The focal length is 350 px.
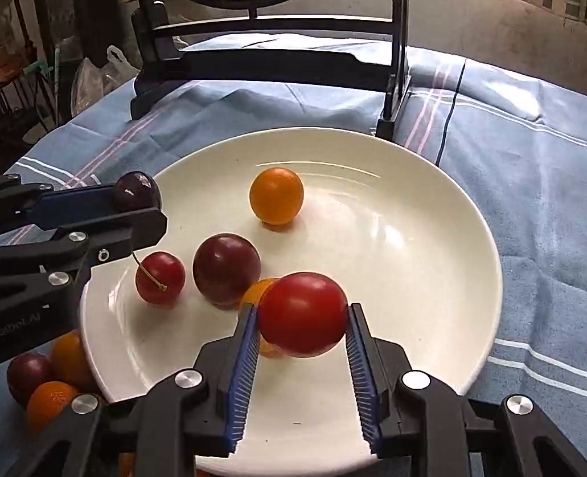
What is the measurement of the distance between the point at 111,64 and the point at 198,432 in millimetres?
1370

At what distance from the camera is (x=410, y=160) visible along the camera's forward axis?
24.7cm

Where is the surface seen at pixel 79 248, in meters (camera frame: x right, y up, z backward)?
(-0.075, -0.004, -0.108)

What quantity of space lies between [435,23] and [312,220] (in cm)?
90.2

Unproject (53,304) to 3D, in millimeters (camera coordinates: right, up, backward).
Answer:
(-70, -20, -84)

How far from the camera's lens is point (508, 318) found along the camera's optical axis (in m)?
0.184

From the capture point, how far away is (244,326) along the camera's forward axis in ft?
0.344

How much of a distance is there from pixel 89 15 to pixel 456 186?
1.569 meters

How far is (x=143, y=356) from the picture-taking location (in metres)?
0.184

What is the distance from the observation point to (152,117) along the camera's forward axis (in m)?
0.411

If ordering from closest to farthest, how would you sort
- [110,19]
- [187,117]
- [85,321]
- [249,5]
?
[85,321] → [249,5] → [187,117] → [110,19]

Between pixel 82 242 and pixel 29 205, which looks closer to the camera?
pixel 82 242

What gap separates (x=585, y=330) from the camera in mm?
166

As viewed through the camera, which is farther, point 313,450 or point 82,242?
point 313,450

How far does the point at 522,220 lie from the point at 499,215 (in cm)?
2.2

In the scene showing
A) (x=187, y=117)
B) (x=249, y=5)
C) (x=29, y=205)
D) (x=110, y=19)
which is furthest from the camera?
(x=110, y=19)

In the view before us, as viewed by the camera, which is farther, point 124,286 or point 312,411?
point 124,286

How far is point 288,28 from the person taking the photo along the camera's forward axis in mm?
337

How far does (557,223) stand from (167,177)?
1.058ft

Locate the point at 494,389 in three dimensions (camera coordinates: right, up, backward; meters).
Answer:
(0.108, -0.084, -0.156)

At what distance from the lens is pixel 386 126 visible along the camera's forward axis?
1.035 ft

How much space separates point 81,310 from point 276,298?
140 millimetres

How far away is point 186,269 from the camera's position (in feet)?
0.754
